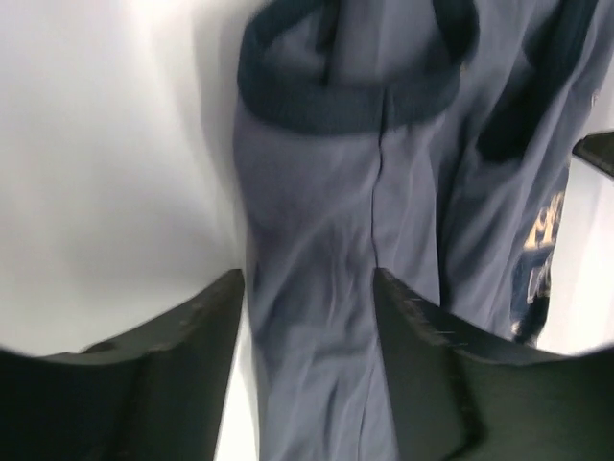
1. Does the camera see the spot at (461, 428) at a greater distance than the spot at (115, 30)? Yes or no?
no
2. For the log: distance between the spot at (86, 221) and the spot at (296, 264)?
Roughly 7.3 cm in a straight line.
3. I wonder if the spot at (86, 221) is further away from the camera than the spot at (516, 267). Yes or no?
no
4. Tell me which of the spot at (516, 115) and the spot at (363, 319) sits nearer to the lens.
The spot at (363, 319).
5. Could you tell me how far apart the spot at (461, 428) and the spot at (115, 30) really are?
Looks like 12.8 cm.
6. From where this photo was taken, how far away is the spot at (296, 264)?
It's about 14.6 cm away.
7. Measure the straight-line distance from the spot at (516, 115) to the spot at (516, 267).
The distance is about 9.8 cm.
